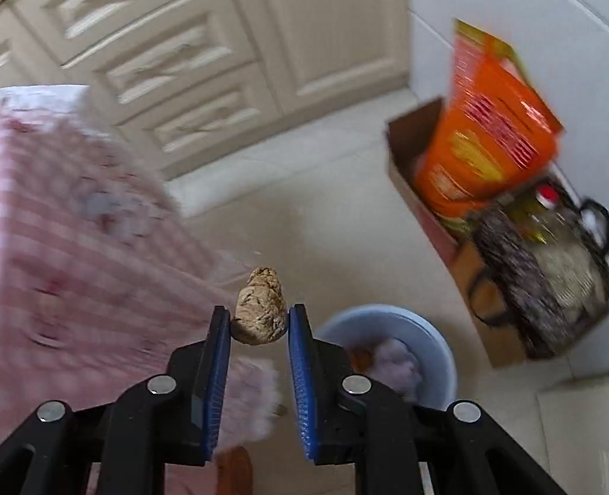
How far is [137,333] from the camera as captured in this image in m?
0.317

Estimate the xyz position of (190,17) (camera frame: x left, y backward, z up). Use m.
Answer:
(0.228, -0.628, 0.483)

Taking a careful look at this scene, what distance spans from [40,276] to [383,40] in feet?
3.098

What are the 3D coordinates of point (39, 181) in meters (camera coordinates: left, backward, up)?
(0.202, -0.222, 0.049)

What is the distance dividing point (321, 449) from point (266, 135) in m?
1.044

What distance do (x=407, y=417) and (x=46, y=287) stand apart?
228 mm

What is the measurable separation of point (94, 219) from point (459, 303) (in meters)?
0.754

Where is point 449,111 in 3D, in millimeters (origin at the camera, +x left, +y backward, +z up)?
(-291, -639, 258)

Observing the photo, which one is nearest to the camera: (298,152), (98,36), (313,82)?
(98,36)

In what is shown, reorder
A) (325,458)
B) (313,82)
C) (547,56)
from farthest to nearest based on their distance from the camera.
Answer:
(313,82), (547,56), (325,458)

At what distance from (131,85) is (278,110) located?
41.2cm

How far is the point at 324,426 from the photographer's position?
73mm

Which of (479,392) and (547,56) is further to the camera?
(479,392)

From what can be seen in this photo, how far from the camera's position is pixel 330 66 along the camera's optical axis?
87.3 cm

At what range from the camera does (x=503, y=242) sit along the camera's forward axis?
20.48 inches

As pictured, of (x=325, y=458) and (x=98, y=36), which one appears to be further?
(x=98, y=36)

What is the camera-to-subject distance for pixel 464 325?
2.497 feet

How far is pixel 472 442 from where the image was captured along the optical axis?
62 mm

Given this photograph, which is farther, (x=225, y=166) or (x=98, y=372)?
(x=225, y=166)

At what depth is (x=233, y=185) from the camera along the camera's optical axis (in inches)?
40.45

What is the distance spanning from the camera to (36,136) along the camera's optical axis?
24.7cm

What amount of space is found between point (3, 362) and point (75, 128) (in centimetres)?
33.5

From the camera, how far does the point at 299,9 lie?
2.278ft
